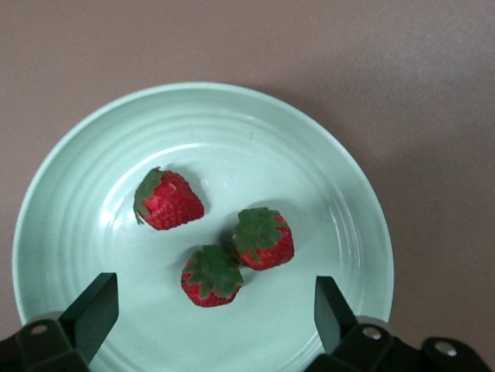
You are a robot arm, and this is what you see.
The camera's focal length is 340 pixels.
fingers to the mint-green plate at x=247, y=151 how far
Tell me briefly.
=> Estimated at 76 millimeters.
fingers to the red strawberry at x=167, y=203 how far
Tell me briefly.
=> Estimated at 51 millimeters.
